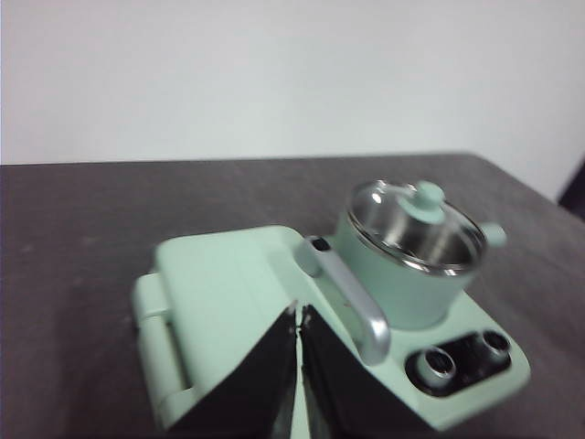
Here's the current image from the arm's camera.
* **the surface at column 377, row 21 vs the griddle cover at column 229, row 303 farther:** the surface at column 377, row 21
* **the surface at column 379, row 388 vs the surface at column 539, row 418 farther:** the surface at column 539, row 418
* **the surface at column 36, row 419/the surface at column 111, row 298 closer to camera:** the surface at column 36, row 419
